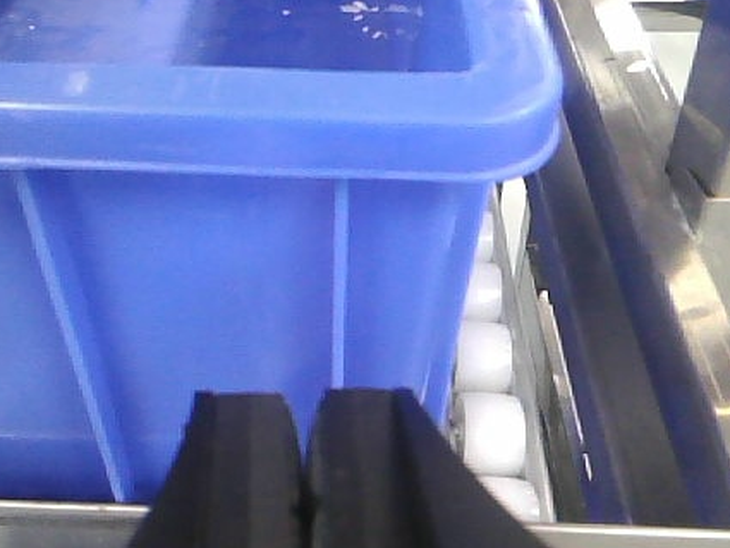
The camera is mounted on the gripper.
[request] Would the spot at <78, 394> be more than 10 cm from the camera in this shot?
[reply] yes
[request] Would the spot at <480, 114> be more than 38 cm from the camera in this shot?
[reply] no
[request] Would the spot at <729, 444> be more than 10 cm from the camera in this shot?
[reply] yes
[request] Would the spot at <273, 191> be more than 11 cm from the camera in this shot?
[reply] yes
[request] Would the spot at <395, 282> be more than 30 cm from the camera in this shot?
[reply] no
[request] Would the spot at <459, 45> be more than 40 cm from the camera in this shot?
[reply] no
